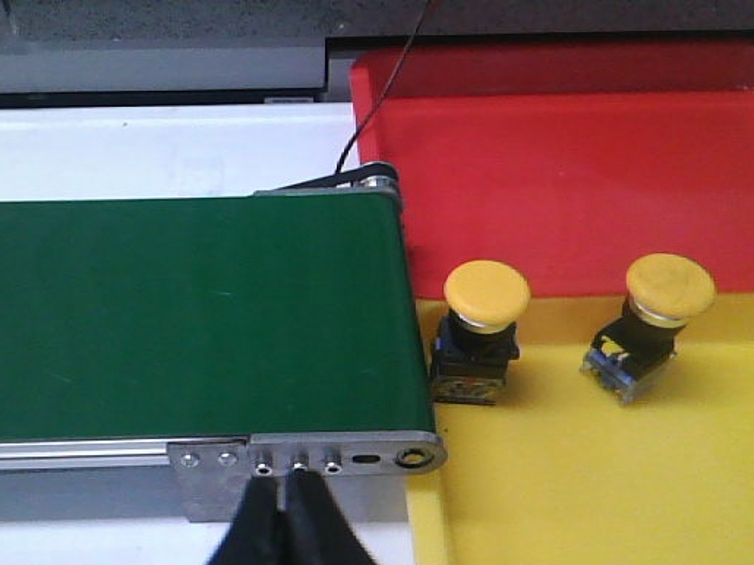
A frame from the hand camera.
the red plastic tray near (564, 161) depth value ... 508 mm
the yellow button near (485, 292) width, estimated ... 37 mm
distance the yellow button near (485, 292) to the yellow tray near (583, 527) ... 118 mm
